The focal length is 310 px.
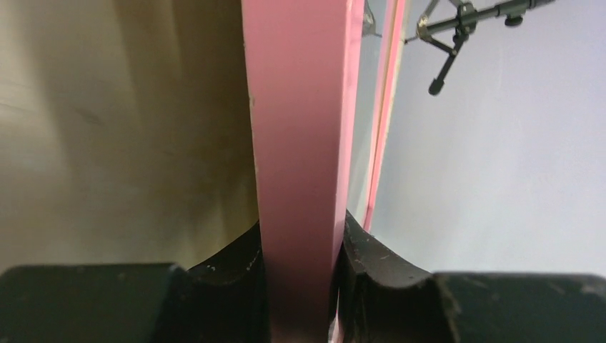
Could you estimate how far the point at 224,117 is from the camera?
12.8 centimetres

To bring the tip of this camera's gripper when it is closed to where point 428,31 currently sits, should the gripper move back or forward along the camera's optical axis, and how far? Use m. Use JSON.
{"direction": "forward", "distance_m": 0.287}

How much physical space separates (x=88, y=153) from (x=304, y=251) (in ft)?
0.203

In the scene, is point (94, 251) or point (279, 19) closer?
point (279, 19)

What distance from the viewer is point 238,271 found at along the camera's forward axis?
0.073 metres

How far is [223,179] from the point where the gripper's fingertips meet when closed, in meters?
0.043

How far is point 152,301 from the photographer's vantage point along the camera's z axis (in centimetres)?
3.2

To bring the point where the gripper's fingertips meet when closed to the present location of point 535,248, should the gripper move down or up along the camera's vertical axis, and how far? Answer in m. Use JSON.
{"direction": "down", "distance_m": 0.130}

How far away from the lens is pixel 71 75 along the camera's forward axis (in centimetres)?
7.1

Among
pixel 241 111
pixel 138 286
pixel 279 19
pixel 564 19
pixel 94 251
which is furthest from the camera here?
pixel 564 19

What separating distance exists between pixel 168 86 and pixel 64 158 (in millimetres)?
37

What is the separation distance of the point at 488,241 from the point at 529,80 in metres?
0.317

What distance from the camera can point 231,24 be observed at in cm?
12.0

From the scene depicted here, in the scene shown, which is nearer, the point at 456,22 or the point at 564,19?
the point at 456,22

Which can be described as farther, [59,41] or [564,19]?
[564,19]

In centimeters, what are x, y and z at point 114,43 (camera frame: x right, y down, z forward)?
(-5.0, -3.3, 7.9)

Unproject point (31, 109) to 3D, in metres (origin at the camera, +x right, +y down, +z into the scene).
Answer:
(-0.060, -0.013, 0.066)

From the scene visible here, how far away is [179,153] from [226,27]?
51mm

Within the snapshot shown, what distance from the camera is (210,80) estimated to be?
0.115 m

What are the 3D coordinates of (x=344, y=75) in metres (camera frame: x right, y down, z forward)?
(0.007, -0.019, 0.062)

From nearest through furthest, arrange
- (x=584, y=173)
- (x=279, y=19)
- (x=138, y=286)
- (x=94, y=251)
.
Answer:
(x=138, y=286) → (x=279, y=19) → (x=94, y=251) → (x=584, y=173)

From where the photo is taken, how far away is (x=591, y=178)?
20.58 inches

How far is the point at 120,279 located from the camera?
1.32 inches

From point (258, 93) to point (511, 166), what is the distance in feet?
2.073

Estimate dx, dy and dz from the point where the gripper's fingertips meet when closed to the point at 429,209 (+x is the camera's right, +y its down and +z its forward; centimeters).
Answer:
(25.8, 6.0, 50.3)

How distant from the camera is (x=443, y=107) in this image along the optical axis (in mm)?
580

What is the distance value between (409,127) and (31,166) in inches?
24.18
